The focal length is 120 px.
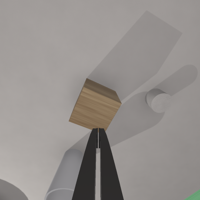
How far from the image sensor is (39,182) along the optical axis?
31.4 cm

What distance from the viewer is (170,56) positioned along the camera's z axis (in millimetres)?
208

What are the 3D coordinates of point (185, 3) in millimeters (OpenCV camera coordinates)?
(127, -144, 180)

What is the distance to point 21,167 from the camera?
29.2 cm

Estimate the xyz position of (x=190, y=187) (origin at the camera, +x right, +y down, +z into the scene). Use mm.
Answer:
(257, 249, 344)

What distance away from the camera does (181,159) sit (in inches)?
11.83

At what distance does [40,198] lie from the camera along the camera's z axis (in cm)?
33.9

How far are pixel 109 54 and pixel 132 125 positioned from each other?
0.499 feet

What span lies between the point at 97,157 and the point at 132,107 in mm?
147

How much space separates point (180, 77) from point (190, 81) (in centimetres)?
2.2

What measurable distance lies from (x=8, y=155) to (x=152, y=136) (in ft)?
1.083

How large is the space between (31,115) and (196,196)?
0.638 metres

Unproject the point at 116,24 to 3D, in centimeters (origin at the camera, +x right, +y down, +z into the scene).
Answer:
(2.6, -11.7, 18.7)

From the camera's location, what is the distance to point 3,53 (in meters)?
0.197

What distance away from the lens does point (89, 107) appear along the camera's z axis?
6.84 inches

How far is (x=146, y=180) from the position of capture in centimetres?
32.5

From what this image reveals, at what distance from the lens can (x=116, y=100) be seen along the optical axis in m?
0.175
